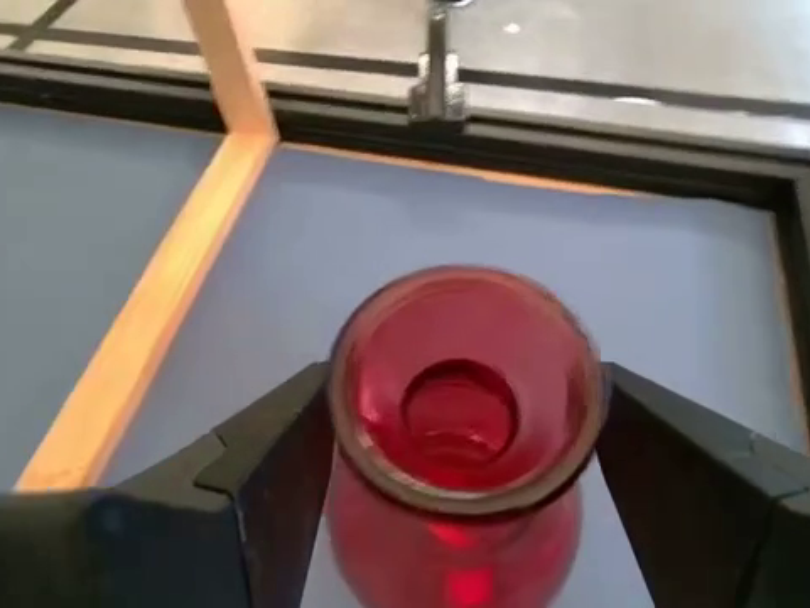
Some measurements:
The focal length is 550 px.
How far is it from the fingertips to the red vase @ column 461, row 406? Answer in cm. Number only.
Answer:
0.3
